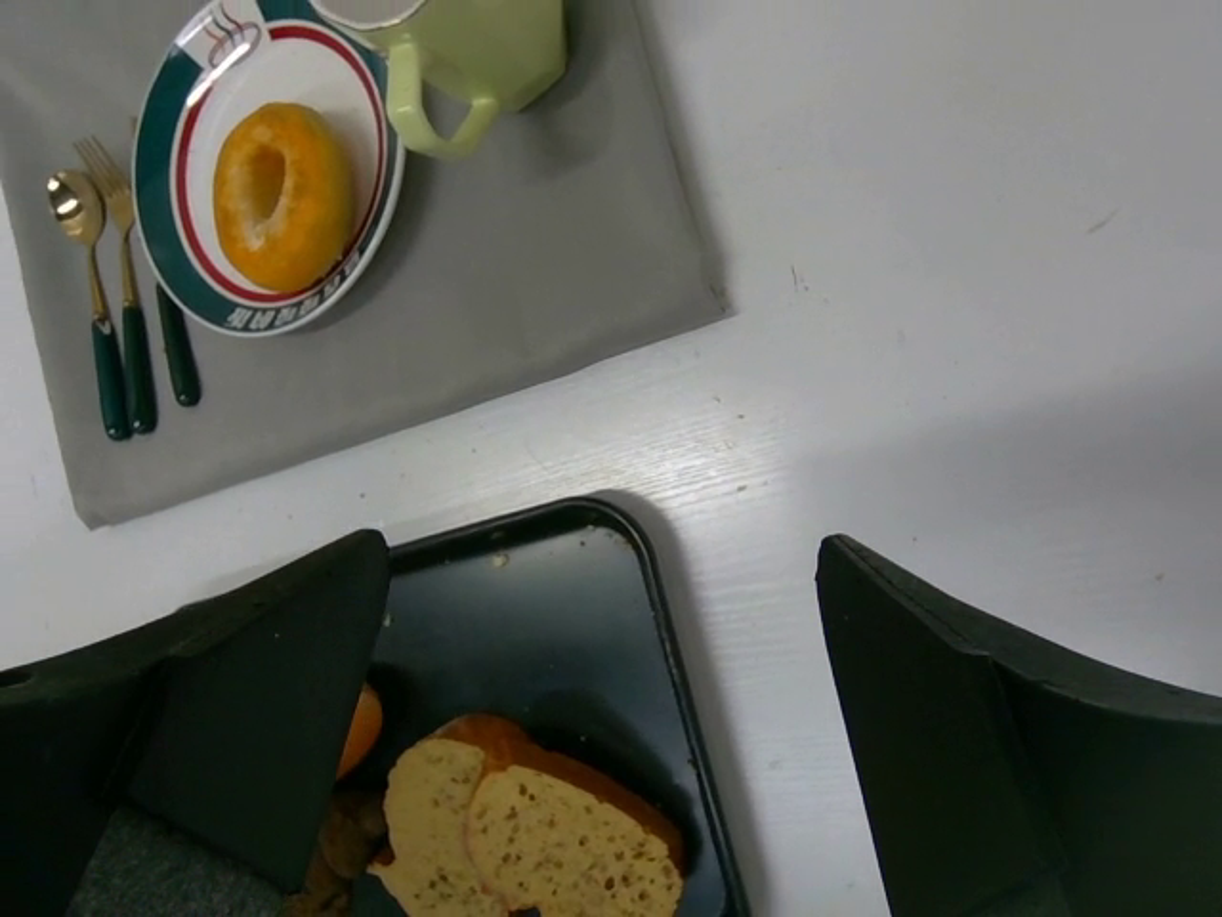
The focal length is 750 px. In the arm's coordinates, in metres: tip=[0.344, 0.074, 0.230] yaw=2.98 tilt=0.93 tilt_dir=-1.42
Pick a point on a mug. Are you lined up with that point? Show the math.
Mug: at (493, 56)
Spot straight below the gripper: (795, 494)
Gap right in the picture ≈ -0.115 m
Gap up in the picture ≈ 0.191 m
Picture right, in the arm's axes = (cos(yaw), sin(yaw)) = (cos(2.98), sin(2.98)) = (-0.987, 0.161)
Picture up, in the arm's axes = (-sin(yaw), cos(yaw)) = (-0.161, -0.987)
Move = gap right · picture right + gap up · picture up = -0.115 · (-0.987, 0.161) + 0.191 · (-0.161, -0.987) = (0.083, -0.207) m
New position = tip + move = (0.344, 0.074) + (0.083, -0.207) = (0.427, -0.133) m
Length of the move = √(0.083² + (-0.207)²) = 0.223 m
Lined up (within 0.02 m)? 0.223 ≥ 0.02, so no
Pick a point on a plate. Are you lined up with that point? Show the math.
Plate: at (243, 56)
Spot straight below the gripper: (795, 494)
Gap right in the picture ≈ -0.315 m
Gap up in the picture ≈ 0.253 m
Picture right, in the arm's axes = (cos(yaw), sin(yaw)) = (cos(2.98), sin(2.98)) = (-0.987, 0.161)
Picture up, in the arm's axes = (-sin(yaw), cos(yaw)) = (-0.161, -0.987)
Move = gap right · picture right + gap up · picture up = -0.315 · (-0.987, 0.161) + 0.253 · (-0.161, -0.987) = (0.270, -0.300) m
New position = tip + move = (0.344, 0.074) + (0.270, -0.300) = (0.614, -0.226) m
Length of the move = √(0.270² + (-0.300)²) = 0.404 m
Lined up (within 0.02 m)? 0.404 ≥ 0.02, so no
